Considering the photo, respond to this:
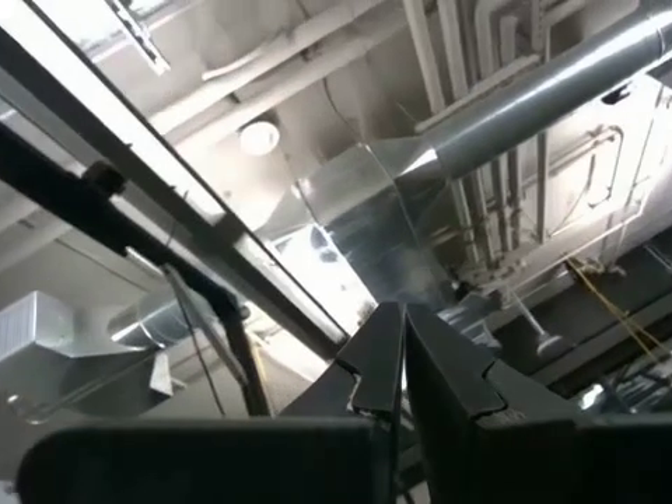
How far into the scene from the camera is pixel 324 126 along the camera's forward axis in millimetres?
2684

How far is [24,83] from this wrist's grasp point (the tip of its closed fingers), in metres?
1.300

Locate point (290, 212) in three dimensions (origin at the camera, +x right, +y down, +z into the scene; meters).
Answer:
(-0.256, -0.230, 2.659)

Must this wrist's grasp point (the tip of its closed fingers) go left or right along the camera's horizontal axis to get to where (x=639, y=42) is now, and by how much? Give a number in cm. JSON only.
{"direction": "right", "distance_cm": 163.7}

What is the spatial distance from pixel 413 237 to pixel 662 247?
3109 millimetres

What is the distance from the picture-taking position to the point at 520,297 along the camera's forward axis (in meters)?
4.377

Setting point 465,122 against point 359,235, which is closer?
point 465,122

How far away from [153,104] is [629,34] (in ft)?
8.289

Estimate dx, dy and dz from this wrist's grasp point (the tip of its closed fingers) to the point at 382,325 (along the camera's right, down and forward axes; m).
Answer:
(-0.009, -0.004, -0.018)

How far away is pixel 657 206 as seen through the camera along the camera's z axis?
4117 millimetres

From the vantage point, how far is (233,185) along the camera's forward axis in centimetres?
274.7

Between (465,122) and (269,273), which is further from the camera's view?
(465,122)

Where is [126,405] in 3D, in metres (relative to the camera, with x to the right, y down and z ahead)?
(-1.329, 0.978, 2.994)

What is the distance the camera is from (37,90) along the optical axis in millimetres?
1122

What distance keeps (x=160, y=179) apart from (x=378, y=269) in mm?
1747

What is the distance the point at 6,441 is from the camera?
3.093 m

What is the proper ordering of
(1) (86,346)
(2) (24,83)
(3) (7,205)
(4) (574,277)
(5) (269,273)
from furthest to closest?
(4) (574,277) > (1) (86,346) > (3) (7,205) > (5) (269,273) > (2) (24,83)

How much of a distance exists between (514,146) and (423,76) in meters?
0.664

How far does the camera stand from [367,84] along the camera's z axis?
2.583 meters

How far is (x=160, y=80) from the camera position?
2188 millimetres

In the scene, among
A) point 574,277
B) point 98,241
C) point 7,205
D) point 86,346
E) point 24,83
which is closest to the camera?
point 98,241

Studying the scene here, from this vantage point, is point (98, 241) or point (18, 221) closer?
point (98, 241)

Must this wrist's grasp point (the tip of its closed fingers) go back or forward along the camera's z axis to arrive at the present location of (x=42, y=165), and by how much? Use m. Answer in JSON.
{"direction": "forward", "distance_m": 0.606}

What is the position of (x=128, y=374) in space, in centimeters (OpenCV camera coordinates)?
(-125.1, 74.1, 284.1)

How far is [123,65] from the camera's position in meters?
2.094

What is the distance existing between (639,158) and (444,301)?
2031mm

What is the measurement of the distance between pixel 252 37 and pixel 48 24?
4.131 feet
